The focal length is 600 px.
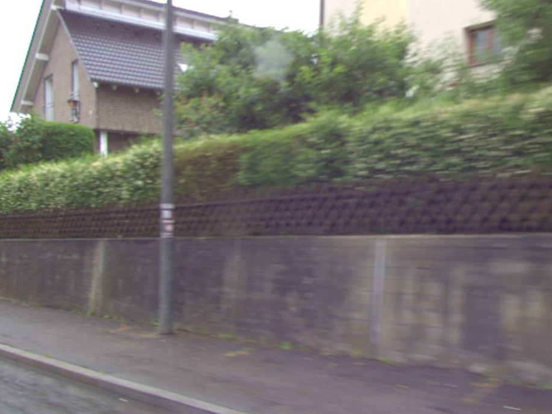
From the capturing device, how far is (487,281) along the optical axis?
5.43 m

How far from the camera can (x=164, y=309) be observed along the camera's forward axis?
8.94 metres

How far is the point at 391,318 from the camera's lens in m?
6.11

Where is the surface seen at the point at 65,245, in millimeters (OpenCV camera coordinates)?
(-3804, 693, 11351)

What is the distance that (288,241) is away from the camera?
24.4 ft

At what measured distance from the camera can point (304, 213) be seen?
7.22 m

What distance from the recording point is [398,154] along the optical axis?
646 cm

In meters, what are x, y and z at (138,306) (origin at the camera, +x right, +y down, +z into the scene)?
(-2.09, 1.49, 9.44)

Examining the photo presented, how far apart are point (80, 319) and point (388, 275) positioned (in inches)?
254

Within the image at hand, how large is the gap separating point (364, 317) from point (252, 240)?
2.15 m

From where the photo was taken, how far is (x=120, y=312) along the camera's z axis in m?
9.87

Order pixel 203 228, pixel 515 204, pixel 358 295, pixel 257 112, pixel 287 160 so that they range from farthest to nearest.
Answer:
pixel 257 112
pixel 203 228
pixel 287 160
pixel 358 295
pixel 515 204

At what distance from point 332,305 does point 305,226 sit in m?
0.98

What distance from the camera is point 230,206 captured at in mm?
8359

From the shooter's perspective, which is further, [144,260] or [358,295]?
[144,260]

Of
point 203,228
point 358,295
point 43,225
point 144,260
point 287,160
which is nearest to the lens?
point 358,295

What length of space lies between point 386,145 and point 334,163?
0.79m

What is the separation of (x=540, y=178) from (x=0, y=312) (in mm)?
10945

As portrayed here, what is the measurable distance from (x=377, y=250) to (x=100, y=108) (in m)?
17.6

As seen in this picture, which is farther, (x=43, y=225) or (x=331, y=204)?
(x=43, y=225)

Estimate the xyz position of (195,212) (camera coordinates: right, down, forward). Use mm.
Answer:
(-1138, 77, 8766)

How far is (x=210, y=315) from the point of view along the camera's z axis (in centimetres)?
824

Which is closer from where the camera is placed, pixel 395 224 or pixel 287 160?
pixel 395 224
